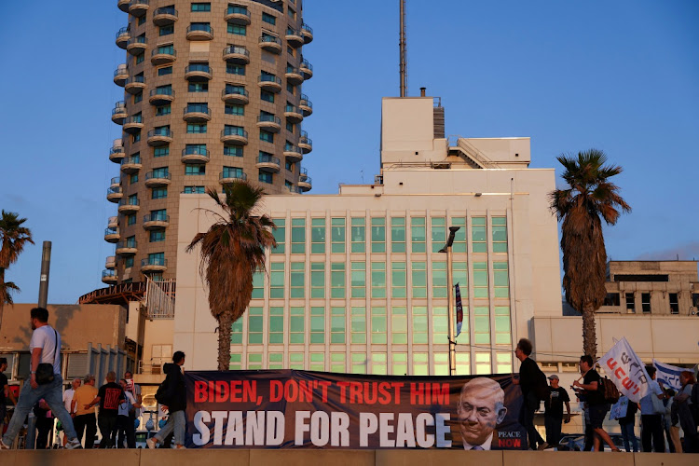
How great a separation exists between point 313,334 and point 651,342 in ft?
72.6

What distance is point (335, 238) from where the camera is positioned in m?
62.3

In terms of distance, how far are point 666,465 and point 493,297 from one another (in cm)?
4783

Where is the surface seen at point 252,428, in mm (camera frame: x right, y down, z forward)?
(-1986, 3982, 18297)

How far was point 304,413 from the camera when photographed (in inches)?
721

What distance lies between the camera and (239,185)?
134 feet

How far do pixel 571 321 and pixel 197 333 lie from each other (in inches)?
983

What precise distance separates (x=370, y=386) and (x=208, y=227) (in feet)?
148

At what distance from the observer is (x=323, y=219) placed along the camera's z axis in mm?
62625

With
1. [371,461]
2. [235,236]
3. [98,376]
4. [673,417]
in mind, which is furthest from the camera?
[98,376]

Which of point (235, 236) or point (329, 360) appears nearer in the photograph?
point (235, 236)

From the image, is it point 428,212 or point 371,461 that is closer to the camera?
point 371,461

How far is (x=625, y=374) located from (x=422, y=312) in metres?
42.4

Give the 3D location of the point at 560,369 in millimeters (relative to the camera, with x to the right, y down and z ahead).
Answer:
(13720, 8874, 58312)

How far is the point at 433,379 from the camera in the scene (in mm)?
18625

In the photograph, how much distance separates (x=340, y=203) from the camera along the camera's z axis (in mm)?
62938

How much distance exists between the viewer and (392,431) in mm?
18172

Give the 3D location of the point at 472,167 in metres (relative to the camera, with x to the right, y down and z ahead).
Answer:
(10.45, -5.60, 76.50)

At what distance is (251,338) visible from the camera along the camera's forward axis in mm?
59875

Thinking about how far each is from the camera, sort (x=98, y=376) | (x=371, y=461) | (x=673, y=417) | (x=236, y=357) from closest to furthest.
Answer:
(x=371, y=461)
(x=673, y=417)
(x=98, y=376)
(x=236, y=357)

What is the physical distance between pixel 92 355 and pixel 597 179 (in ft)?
95.3

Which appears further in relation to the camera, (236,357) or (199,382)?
(236,357)

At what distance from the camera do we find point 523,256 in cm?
6141
